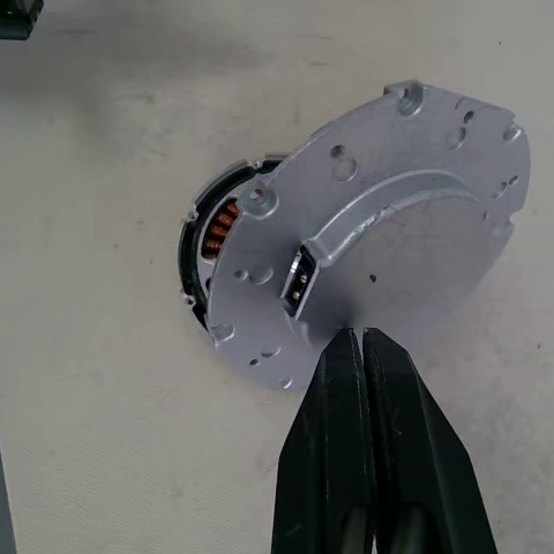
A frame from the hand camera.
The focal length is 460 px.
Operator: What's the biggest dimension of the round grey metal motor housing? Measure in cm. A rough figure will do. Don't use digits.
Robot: twelve centimetres
